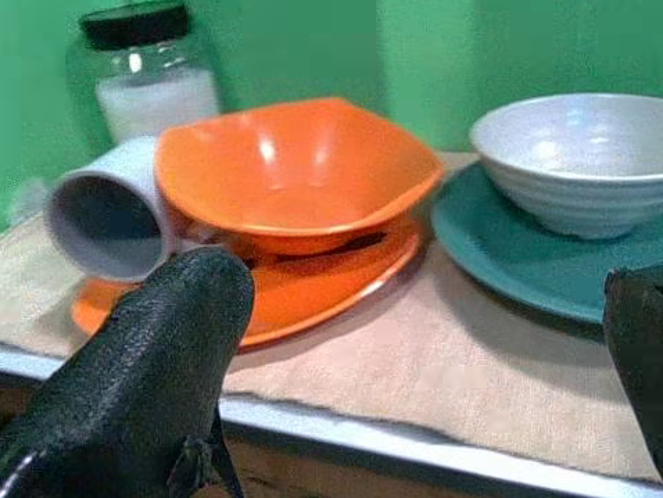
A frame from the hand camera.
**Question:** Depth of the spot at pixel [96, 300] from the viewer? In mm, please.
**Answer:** approximately 364 mm

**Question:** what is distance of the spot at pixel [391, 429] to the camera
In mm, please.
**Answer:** approximately 258 mm

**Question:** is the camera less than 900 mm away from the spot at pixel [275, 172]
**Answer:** yes

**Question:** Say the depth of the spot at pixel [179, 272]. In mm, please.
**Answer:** approximately 86 mm

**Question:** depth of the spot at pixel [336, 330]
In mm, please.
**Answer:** approximately 315 mm

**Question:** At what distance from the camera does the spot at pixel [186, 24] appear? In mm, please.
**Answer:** approximately 498 mm

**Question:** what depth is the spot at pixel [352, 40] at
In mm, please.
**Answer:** approximately 492 mm

